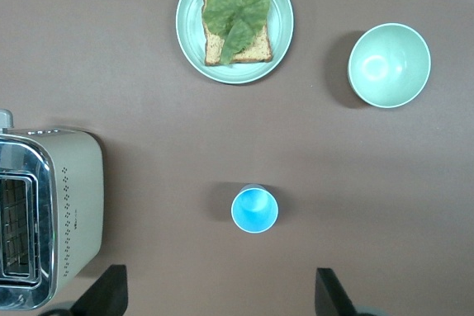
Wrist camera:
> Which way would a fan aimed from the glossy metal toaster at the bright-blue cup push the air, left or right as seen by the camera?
right
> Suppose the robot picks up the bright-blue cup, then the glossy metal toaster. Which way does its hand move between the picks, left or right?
left
